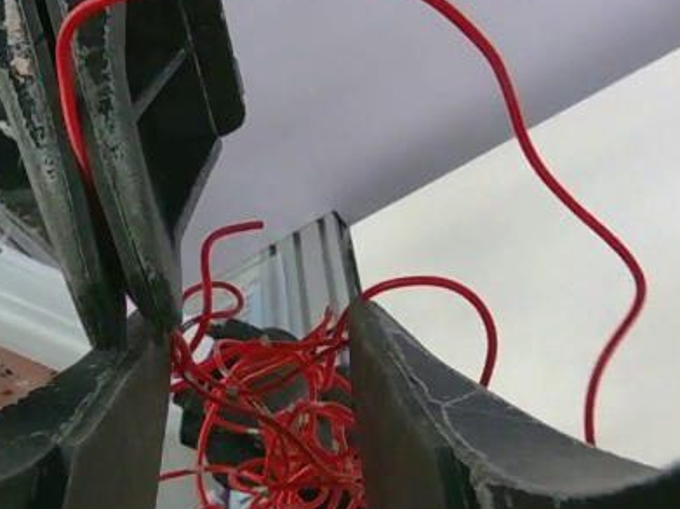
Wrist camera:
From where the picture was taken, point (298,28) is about 65.7 cm away.
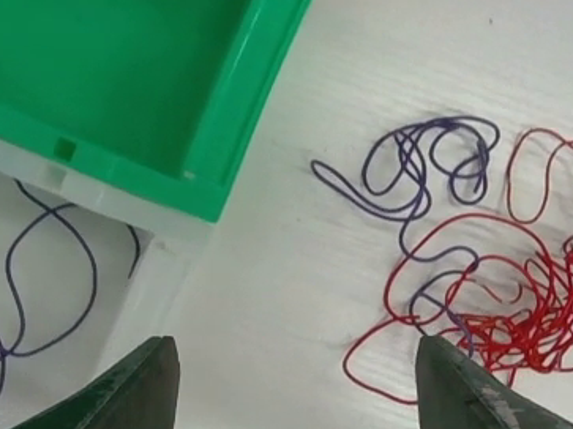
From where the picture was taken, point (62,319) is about 30.7 cm away.
